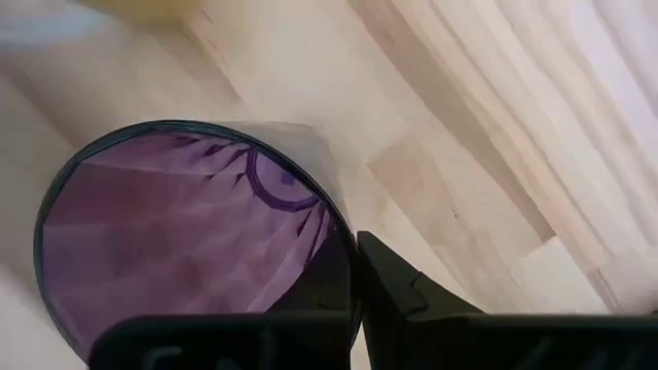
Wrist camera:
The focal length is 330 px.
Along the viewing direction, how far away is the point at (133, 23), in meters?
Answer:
It's about 0.262 m away.
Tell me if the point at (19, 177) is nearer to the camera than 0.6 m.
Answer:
Yes.
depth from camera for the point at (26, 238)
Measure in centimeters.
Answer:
That's 29.8 cm.
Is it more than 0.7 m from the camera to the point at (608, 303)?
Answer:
No.
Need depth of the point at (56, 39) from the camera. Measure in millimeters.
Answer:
Depth: 266 mm.
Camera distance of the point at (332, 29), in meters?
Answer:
Roughly 0.261 m.
